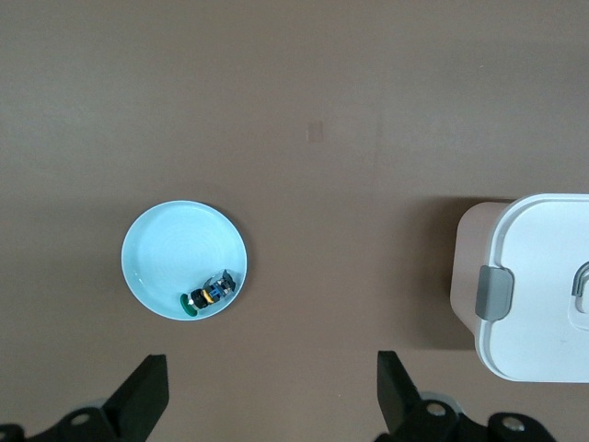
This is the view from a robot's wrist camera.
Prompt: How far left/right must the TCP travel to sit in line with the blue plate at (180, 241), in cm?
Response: 16.7 cm to the left

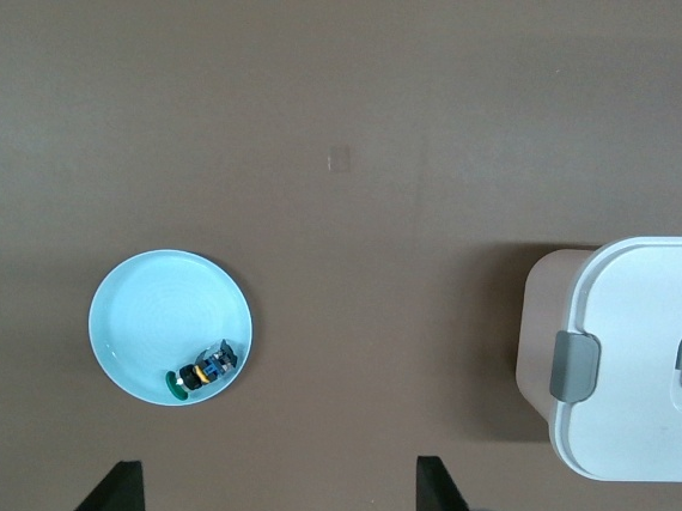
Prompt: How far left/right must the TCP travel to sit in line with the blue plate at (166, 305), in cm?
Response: 16.0 cm to the left

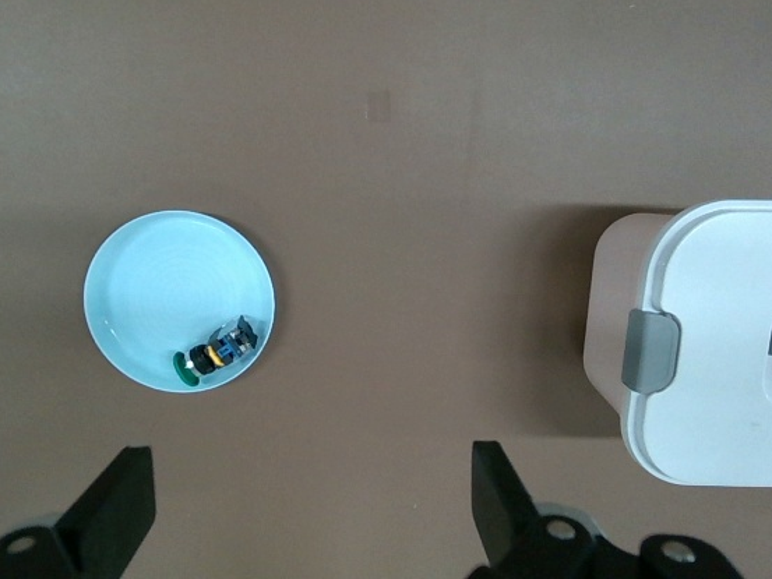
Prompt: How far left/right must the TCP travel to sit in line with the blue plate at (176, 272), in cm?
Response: 16.4 cm to the left

